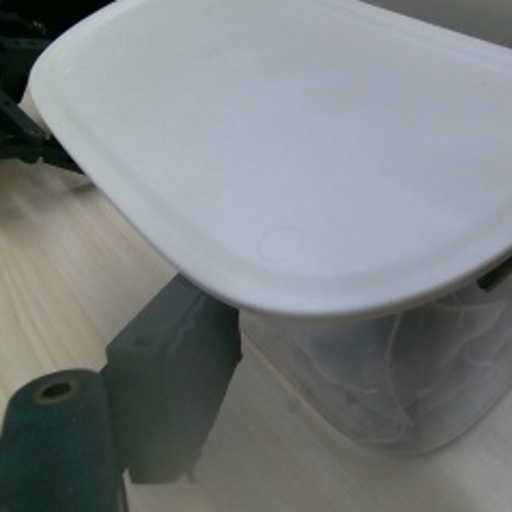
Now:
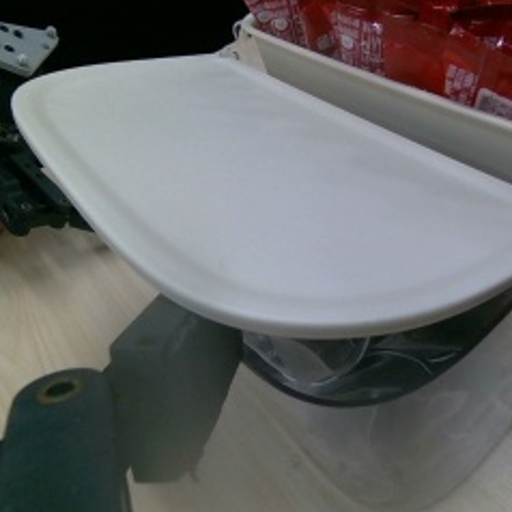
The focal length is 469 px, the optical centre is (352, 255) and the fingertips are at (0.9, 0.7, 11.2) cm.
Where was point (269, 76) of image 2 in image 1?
out of view
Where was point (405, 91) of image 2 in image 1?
out of view
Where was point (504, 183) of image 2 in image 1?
out of view
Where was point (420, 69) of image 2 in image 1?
out of view
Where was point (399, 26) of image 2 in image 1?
out of view
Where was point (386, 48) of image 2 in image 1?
out of view
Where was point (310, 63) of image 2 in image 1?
out of view
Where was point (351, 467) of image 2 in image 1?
[361, 399]
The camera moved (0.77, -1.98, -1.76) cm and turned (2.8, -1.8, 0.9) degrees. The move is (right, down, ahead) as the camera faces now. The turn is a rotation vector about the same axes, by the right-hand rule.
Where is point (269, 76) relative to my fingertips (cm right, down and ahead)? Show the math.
Same point in image 1: out of view, so can't triangulate
Estimated depth ~ 18.4 cm
Right of the camera = (x - centre x) * depth / focal length = (269 - 352) * 18.4 / 469 = -3.3 cm
Down from the camera = (y - centre y) * depth / focal length = (76 - 255) * 18.4 / 469 = -7.0 cm
From the fingertips = (right, down, depth) - fingertips = (-3.3, -7.0, 18.4) - (0.9, 0.7, 11.2) = (-4.2, -7.7, 7.2) cm
If I closed now, would that point be between the fingertips? no
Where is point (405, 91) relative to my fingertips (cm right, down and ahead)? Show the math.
Same point in image 1: out of view, so can't triangulate
Estimated depth ~ 13.4 cm
Right of the camera = (x - centre x) * depth / focal length = (405 - 352) * 13.4 / 469 = 1.5 cm
Down from the camera = (y - centre y) * depth / focal length = (91 - 255) * 13.4 / 469 = -4.7 cm
From the fingertips = (right, down, depth) - fingertips = (1.5, -4.7, 13.4) - (0.9, 0.7, 11.2) = (0.6, -5.4, 2.2) cm
If I closed now, would that point be between the fingertips? no
